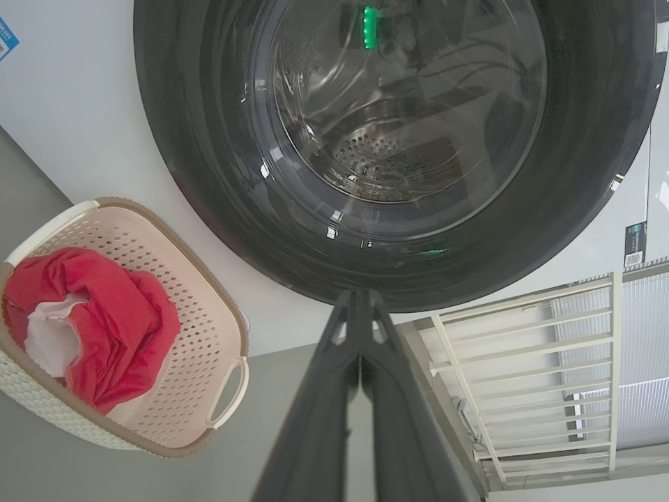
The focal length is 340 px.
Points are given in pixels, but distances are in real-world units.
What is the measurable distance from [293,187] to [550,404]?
2419 mm

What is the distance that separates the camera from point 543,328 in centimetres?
171.2

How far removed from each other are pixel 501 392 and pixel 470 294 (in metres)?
2.029

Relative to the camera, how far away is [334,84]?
1.349 feet

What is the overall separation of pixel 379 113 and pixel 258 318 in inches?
14.85

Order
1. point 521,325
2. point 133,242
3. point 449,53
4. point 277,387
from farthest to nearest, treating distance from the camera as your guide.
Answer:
1. point 521,325
2. point 277,387
3. point 133,242
4. point 449,53

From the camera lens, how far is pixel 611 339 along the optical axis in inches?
61.49

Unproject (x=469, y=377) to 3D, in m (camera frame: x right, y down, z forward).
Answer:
(0.845, 0.795, 2.014)

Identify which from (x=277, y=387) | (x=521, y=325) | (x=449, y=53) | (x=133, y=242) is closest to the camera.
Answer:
(x=449, y=53)

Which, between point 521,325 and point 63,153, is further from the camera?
point 521,325

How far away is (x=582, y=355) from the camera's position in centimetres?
174.9

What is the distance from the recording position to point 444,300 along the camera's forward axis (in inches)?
17.37

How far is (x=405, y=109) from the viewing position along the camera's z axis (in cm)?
40.8

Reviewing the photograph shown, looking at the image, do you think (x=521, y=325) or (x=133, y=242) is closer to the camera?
(x=133, y=242)

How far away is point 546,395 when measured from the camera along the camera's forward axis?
199.4cm

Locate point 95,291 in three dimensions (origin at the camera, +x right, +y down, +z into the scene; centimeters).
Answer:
(-26.7, 4.6, 39.3)

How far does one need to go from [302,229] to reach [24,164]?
0.395 m

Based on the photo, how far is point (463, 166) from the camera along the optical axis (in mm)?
411

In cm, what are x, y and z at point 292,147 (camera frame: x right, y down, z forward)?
(-5.2, -13.0, 44.3)

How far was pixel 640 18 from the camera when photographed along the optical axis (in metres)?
0.257

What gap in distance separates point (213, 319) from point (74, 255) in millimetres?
212

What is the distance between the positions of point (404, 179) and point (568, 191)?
0.623ft
